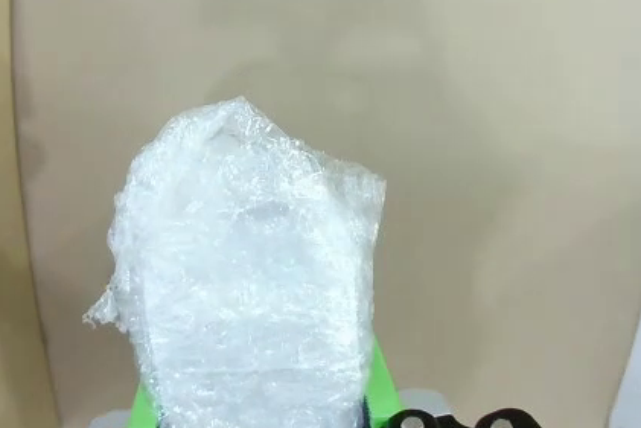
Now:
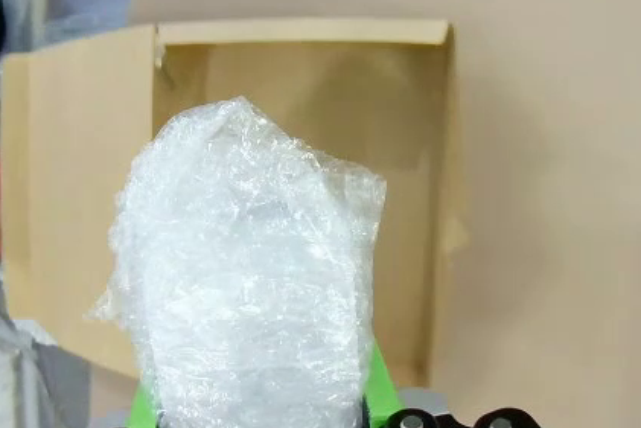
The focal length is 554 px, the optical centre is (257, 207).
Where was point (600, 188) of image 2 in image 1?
[314, 92]
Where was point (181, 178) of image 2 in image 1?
moved
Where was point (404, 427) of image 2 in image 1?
on the gripper
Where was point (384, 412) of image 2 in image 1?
on the gripper
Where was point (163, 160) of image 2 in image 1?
moved
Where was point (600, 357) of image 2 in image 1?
hidden
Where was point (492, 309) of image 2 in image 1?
hidden
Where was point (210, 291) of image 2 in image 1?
moved
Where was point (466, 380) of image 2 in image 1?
out of view
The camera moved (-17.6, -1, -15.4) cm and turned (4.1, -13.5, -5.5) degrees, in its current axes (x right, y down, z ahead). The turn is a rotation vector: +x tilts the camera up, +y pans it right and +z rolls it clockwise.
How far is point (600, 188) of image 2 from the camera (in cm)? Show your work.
Same point in image 1: (314, 92)
Lens distortion: too large to triangulate
Estimated depth ≈ 34.6 cm
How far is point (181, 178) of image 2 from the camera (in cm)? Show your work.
Same point in image 1: it moved, so can't triangulate
Estimated depth ≈ 10.7 cm
